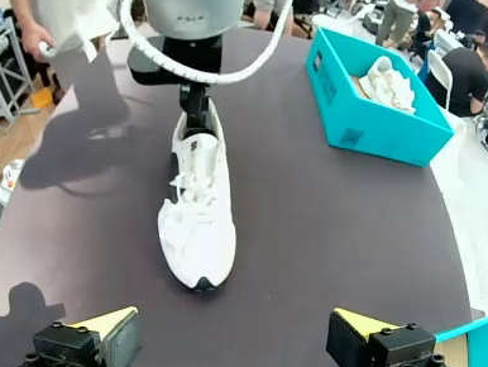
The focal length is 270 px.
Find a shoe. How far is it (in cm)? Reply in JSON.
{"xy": [196, 227], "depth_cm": 33.3}
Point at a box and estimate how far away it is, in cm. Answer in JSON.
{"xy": [362, 125], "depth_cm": 47.5}
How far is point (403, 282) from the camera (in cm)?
40.7
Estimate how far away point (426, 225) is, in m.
0.477
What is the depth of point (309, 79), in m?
0.667
